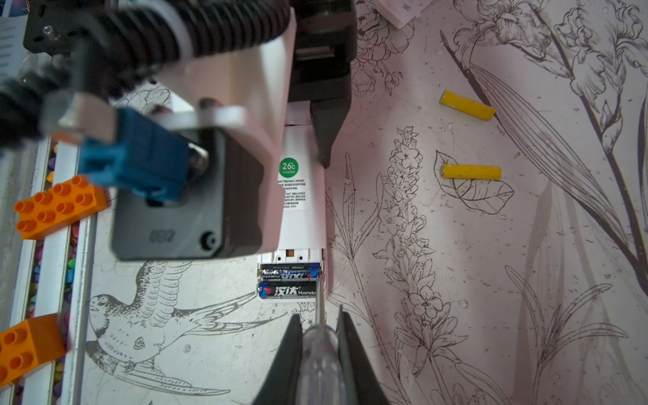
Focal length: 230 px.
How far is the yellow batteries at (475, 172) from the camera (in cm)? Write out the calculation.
Real span ≈ 4.6 cm
Edge pixels: (441, 171), (501, 173)
Span in pixels = √((501 − 441)² + (173 − 171)²) = 60 px
Depth = focal length × real span / span in pixels = 230 × 4.6 / 60 = 17.6 cm
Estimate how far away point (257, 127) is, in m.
0.066
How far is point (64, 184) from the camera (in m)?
0.191
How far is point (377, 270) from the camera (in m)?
0.175
